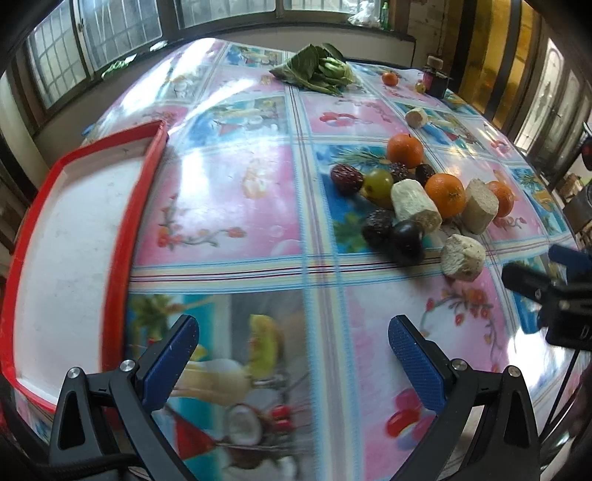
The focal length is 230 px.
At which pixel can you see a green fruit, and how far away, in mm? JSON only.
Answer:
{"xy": [377, 183], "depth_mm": 156}

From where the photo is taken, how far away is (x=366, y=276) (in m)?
0.135

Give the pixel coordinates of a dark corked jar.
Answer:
(437, 78)

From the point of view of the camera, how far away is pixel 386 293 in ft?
0.421

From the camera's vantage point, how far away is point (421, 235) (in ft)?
0.404

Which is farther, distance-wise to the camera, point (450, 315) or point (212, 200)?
point (212, 200)

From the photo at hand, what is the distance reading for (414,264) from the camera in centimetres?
12.8

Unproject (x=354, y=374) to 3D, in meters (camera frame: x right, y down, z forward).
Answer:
(0.032, 0.066, 0.105)

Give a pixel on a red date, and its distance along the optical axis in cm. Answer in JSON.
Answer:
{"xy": [346, 178], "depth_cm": 15.7}

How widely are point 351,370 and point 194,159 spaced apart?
0.227 meters

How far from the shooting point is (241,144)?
0.691 ft

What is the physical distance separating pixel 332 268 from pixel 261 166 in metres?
0.112

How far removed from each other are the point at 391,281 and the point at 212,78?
0.427 meters

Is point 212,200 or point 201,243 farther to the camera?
point 212,200

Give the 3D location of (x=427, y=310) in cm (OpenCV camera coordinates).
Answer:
(8.3, 3.7, 12.1)

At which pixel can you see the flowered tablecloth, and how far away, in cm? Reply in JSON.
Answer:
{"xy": [241, 185], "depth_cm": 17.8}

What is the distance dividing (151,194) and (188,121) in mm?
147

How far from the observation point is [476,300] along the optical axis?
0.121 m

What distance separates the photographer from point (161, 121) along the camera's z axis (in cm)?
20.0

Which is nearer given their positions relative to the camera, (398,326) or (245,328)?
(398,326)

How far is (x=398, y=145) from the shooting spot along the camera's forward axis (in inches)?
6.63
